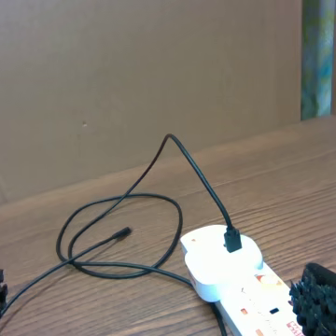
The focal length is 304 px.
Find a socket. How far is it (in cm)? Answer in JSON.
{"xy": [255, 294], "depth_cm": 26.6}
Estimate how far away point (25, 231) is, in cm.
49.7
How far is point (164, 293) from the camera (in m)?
0.323
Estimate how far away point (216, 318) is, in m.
0.282
